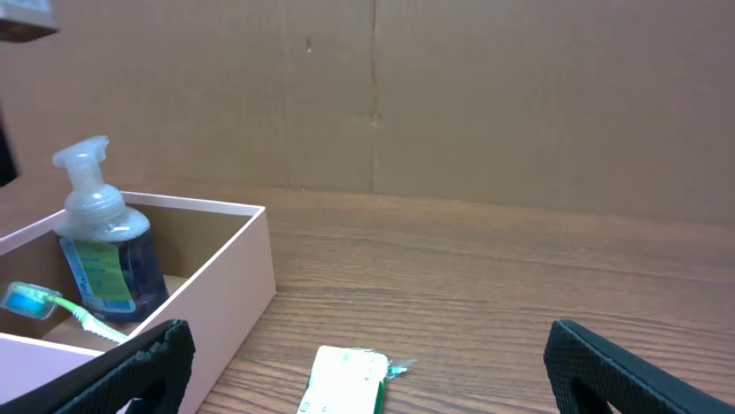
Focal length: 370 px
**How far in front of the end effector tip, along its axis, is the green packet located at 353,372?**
132 millimetres

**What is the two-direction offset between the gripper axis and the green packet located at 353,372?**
left by 9 millimetres / down by 160 millimetres

